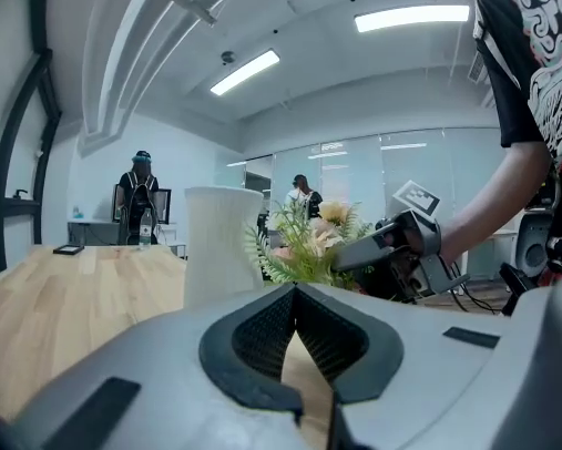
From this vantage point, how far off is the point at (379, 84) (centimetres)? 219.1 cm
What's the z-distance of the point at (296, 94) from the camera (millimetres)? 2911 mm
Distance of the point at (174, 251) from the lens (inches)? 118.2 in
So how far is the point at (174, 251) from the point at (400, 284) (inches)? 142.1 in
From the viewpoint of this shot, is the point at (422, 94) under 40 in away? nope
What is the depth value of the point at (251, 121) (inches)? 155.3 in
